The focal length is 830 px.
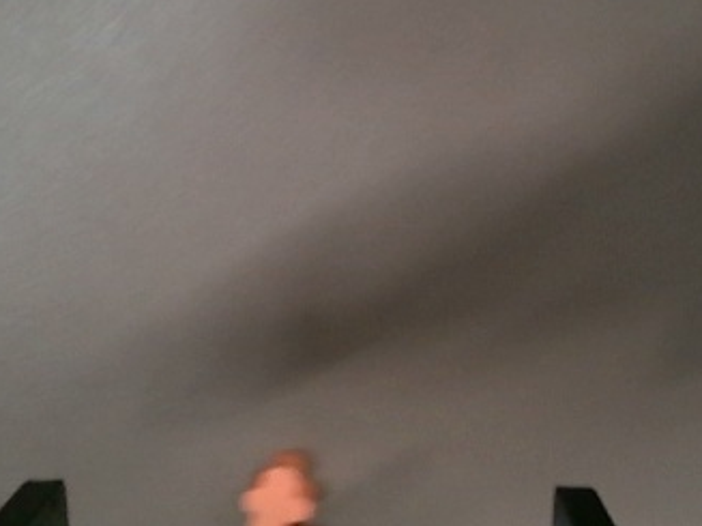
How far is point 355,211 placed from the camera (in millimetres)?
198

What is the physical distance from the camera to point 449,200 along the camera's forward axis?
0.196 m

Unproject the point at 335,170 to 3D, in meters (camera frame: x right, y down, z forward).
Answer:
(-0.003, -0.022, 0.195)

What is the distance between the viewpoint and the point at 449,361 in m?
0.209

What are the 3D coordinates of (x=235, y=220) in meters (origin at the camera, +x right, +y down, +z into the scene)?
(-0.028, -0.010, 0.200)

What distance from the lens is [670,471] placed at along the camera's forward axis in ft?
0.711

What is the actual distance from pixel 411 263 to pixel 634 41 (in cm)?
7.2

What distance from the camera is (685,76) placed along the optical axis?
18.3cm

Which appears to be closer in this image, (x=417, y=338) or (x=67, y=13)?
(x=67, y=13)

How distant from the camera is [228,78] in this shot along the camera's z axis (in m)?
0.189

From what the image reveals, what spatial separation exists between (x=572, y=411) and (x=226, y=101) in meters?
0.115

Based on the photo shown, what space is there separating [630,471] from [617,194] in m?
0.075

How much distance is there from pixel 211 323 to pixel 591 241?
0.311ft

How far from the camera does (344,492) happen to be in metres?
0.223

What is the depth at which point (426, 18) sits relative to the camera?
18.2 cm

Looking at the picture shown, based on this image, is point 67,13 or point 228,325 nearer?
point 67,13

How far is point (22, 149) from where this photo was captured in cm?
19.7

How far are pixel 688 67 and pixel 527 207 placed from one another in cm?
4.8

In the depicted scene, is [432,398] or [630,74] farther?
[432,398]

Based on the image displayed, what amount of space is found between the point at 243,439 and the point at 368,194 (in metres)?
0.073

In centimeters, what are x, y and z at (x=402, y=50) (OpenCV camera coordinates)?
(1.2, -4.8, 18.5)
